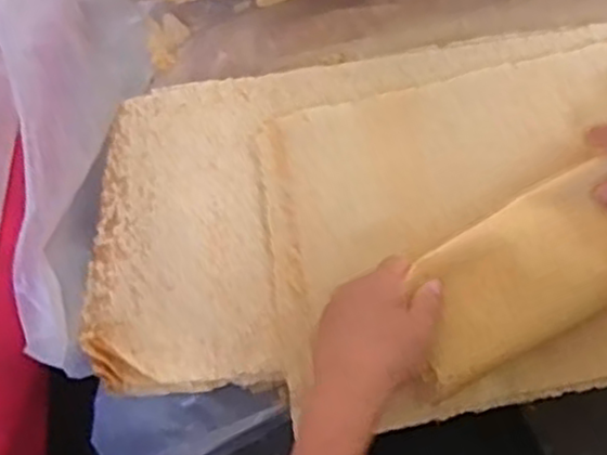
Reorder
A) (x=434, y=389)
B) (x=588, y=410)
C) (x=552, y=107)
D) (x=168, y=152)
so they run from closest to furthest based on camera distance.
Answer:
(x=434, y=389), (x=552, y=107), (x=168, y=152), (x=588, y=410)

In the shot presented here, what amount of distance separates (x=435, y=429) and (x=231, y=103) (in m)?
0.33

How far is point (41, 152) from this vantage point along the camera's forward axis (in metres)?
0.57

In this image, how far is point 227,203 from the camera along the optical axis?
2.087ft

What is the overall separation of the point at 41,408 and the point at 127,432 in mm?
70

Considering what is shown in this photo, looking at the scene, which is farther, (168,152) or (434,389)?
(168,152)

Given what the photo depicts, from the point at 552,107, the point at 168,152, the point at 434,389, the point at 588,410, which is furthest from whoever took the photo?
the point at 588,410

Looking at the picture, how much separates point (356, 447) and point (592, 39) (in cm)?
39.5

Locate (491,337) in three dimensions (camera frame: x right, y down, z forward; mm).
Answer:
(136, 79, 537)

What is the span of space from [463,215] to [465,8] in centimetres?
22.2

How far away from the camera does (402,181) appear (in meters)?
0.61

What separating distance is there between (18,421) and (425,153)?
37.3 cm

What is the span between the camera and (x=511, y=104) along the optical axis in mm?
606

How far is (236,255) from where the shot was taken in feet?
2.05

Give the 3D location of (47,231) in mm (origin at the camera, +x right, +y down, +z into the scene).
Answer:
(-189, 1, 579)

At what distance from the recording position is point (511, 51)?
2.043 ft

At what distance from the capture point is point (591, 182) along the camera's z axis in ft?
1.80

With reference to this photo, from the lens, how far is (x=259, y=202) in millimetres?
634

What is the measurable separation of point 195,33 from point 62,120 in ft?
0.75

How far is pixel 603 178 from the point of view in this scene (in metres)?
0.55

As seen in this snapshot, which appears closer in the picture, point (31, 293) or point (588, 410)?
point (31, 293)

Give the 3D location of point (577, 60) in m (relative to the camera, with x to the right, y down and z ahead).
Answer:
(0.232, -0.141, 0.601)

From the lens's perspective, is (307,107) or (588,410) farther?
(588,410)
